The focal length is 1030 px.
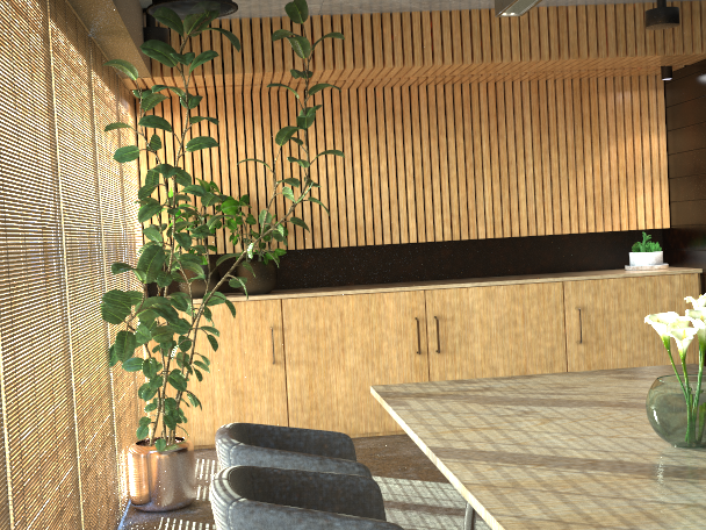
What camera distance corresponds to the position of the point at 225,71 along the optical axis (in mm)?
8103

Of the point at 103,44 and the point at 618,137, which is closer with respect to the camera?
the point at 103,44

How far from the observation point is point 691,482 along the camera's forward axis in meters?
3.20

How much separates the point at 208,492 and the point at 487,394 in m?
2.87

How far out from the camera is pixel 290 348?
8745 millimetres

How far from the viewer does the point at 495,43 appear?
8.34m

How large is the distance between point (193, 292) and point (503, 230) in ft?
9.59

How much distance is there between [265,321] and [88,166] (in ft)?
10.1

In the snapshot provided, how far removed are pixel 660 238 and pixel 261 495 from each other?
23.1ft

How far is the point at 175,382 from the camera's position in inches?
259

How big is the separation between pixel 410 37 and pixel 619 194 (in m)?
2.74

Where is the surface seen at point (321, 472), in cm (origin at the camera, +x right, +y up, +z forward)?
(-12, -78, 386)

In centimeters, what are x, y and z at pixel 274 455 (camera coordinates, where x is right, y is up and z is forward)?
(-32, -77, 414)

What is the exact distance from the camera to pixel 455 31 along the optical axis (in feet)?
27.3

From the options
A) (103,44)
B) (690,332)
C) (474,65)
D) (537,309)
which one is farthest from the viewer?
(537,309)

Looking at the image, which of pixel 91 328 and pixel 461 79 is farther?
pixel 461 79

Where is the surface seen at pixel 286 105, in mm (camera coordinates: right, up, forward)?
(-604, 1441, 9300)

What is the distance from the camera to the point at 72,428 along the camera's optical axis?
15.8ft

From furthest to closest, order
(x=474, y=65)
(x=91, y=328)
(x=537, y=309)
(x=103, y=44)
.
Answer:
(x=537, y=309), (x=474, y=65), (x=103, y=44), (x=91, y=328)

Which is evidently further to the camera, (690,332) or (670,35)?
(670,35)

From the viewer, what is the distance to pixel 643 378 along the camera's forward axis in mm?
5323

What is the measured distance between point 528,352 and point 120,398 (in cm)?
379

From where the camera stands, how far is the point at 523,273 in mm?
9791
